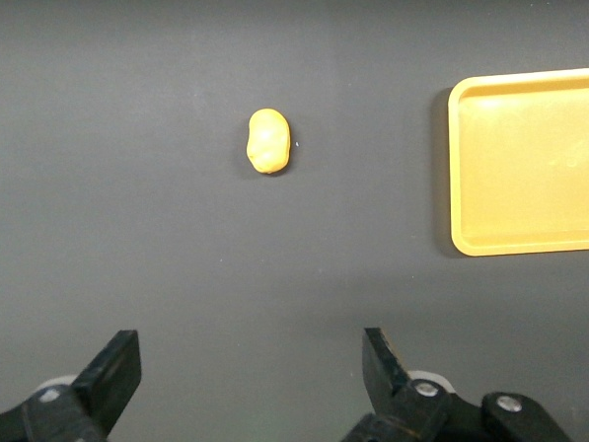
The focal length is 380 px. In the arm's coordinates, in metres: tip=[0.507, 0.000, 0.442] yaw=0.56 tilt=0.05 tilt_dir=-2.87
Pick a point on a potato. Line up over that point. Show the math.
Potato: pixel (269, 141)
Going straight down, the gripper lands at: (284, 227)
Error right in the image ≈ -0.016 m
Error up in the image ≈ 0.132 m
Image right, in the arm's axes = (cos(yaw), sin(yaw)) = (cos(0.56), sin(0.56)) = (0.847, 0.531)
Image up, in the arm's axes = (-sin(yaw), cos(yaw)) = (-0.531, 0.847)
Move = error right × image right + error up × image up = -0.016 × (0.847, 0.531) + 0.132 × (-0.531, 0.847) = (-0.084, 0.103) m
Target = tip + move = (0.507, 0.000) + (-0.084, 0.103) = (0.423, 0.103) m
Distance to move = √((-0.084)² + 0.103²) = 0.133 m
Lined up before the move (within 0.02 m)? 0.133 ≥ 0.02, so no
